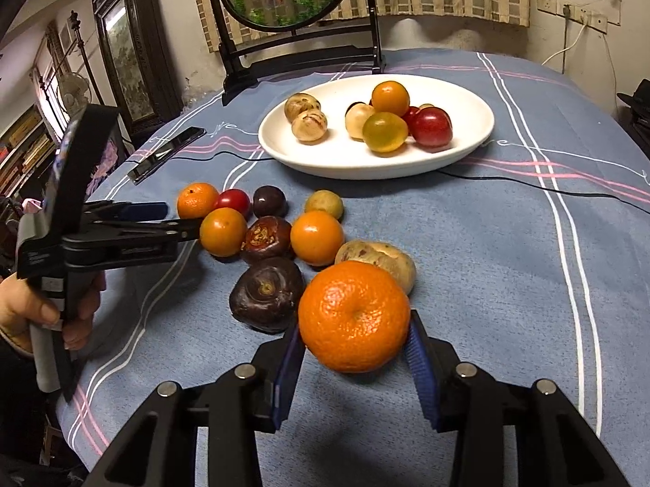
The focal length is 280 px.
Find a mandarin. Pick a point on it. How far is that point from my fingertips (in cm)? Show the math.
Where the fingertips would meet: pixel (358, 324), depth ≈ 12.9 cm
Mandarin: pixel (354, 314), depth ≈ 9.7 cm
Ahead = object depth − fingertip depth = 9.7 − 12.9 = -3.2 cm
Right of the fingertips ≈ -0.2 cm
Down from the fingertips ≈ -1.3 cm
Distance = √(ahead² + right² + down²) = √((-3.2)² + (-0.2)² + (-1.3)²) = 3.5 cm
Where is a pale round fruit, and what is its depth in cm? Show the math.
Position in the image: (324, 200)
Edge pixels: (308, 199), (343, 207)
Span in the image = √((343 − 308)² + (207 − 199)²) = 36 px
Real span ≈ 2.7 cm
Distance = focal length × real span / span in the image = 280 × 2.7 / 36 = 21.0 cm
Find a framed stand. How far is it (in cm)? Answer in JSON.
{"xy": [241, 77], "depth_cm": 52.5}
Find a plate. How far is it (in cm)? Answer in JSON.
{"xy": [467, 105], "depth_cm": 27.9}
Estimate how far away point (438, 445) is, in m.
0.103
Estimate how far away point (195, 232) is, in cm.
18.7
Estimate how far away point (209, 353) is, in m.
0.150
